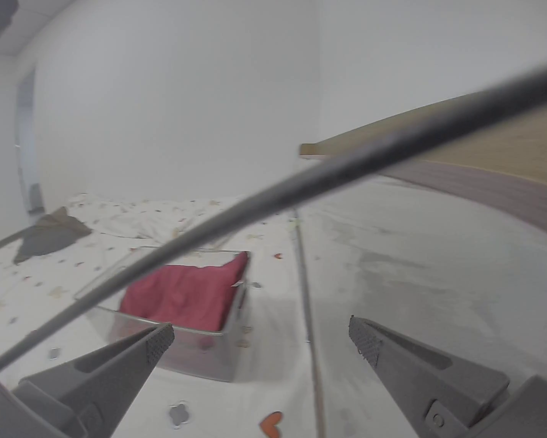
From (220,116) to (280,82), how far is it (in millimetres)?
456

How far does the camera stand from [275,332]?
1.264ft

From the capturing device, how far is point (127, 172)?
1.35m

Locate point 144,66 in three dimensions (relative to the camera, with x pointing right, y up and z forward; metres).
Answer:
(-0.951, 1.157, 1.093)

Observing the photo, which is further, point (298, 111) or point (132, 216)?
point (298, 111)

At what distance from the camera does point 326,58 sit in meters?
0.96

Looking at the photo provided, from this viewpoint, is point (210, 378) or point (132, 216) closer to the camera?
point (210, 378)

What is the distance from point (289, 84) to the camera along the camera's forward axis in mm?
1172

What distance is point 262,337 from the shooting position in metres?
0.37

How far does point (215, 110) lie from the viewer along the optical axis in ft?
4.02

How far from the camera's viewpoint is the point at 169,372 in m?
0.27

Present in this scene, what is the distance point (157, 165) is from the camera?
133.5 centimetres

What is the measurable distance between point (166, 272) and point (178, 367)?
21.3 centimetres

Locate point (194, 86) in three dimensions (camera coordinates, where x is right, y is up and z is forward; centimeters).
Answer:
(-53.1, 92.2, 116.5)

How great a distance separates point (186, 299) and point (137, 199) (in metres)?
1.45

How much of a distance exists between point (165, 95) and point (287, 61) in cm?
88.5

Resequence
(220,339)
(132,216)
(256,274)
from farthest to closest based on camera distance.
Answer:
(132,216) > (256,274) > (220,339)

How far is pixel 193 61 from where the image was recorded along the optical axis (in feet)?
3.61

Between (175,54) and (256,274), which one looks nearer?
(256,274)

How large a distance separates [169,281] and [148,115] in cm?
141.6

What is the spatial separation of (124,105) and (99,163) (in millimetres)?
552

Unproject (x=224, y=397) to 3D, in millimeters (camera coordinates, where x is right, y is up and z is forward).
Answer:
(-75, -286, 242)

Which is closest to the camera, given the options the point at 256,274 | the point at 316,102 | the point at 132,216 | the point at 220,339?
the point at 220,339
